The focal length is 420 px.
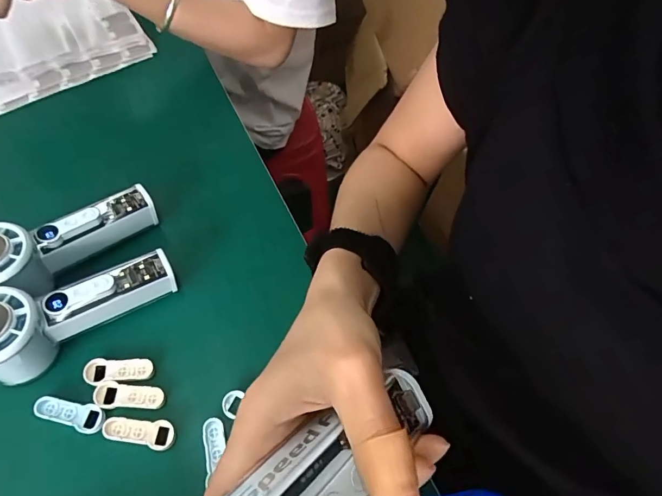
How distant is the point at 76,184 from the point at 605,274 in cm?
60.8

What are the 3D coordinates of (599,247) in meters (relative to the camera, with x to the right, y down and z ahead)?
(0.111, 0.000, 0.187)

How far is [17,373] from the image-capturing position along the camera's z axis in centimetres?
29.1

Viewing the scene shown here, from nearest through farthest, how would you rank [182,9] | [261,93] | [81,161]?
[182,9], [81,161], [261,93]

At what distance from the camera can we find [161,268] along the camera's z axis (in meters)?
0.322

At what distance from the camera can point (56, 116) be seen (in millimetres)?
471

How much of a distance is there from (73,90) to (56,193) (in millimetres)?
159

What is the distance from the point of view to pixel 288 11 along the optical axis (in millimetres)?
460

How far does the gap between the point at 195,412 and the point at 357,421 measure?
193 mm

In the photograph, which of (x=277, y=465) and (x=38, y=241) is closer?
(x=277, y=465)

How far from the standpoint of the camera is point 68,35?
1.637 ft

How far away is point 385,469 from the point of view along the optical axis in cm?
14.0

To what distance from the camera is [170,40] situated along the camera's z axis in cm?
50.7

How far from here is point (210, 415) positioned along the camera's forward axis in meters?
0.297

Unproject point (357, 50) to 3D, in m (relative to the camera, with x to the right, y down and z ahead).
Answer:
(0.073, -0.599, 1.279)

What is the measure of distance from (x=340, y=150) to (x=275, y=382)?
4.227 ft

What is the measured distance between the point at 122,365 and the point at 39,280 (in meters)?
0.094

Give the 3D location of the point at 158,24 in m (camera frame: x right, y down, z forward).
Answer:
(-0.193, -0.250, 0.449)

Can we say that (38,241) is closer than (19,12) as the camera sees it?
Yes

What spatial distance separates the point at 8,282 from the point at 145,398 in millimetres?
130

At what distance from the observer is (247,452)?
0.162m

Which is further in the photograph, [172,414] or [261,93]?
[261,93]

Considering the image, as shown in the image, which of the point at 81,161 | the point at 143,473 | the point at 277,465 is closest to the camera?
the point at 277,465
